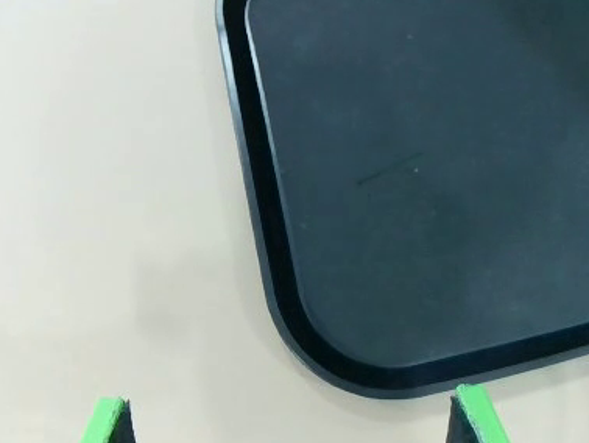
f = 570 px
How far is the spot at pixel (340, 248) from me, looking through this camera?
26.7 cm.
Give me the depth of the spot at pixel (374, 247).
26.6 cm.
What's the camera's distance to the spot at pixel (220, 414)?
25.8 cm.
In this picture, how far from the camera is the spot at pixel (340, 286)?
26.3 cm.
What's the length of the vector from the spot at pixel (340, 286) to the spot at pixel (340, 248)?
1.8 cm.
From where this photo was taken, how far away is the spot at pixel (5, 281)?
28.3 cm.
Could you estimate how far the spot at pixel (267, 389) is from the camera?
25.9 cm.
